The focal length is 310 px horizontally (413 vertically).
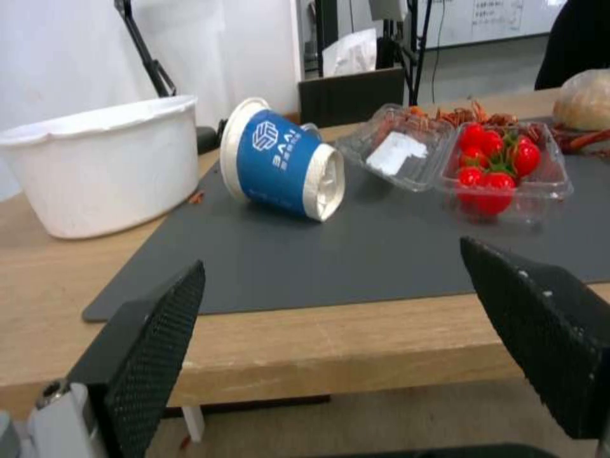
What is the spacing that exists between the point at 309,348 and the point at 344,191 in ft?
0.679

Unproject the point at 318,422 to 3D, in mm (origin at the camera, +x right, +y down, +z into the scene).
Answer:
(51, 499, 1091)

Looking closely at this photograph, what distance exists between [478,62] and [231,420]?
9.128ft

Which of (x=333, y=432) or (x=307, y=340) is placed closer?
(x=307, y=340)

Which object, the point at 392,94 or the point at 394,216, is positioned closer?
the point at 394,216

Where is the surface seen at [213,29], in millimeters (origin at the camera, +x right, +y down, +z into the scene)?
(-214, -361, 722)

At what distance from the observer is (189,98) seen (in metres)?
0.452

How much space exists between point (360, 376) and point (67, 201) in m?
0.330

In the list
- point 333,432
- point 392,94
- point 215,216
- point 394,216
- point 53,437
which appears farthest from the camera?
point 333,432

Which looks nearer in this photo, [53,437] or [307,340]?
[53,437]

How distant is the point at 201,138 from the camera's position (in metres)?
0.628

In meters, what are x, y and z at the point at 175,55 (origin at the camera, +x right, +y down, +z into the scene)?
(-0.312, -0.324, 0.742)

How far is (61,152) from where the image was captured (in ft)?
0.985

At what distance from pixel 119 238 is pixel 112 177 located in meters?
0.053

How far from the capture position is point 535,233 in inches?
9.78

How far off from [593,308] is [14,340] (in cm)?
32.5

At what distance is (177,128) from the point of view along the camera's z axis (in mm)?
363

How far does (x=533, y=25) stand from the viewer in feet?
7.785

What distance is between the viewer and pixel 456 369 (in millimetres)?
176

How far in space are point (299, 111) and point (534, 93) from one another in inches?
21.84

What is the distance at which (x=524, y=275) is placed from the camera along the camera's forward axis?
85mm

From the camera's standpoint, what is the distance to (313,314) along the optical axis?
208 millimetres

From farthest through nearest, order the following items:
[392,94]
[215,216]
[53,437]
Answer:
[392,94] → [215,216] → [53,437]
